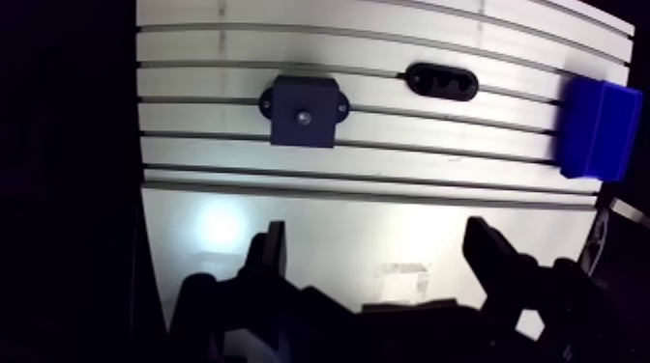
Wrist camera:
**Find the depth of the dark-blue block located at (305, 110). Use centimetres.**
41.6 cm

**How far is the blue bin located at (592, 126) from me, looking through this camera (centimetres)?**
42.9 cm

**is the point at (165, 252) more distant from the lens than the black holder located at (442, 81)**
yep

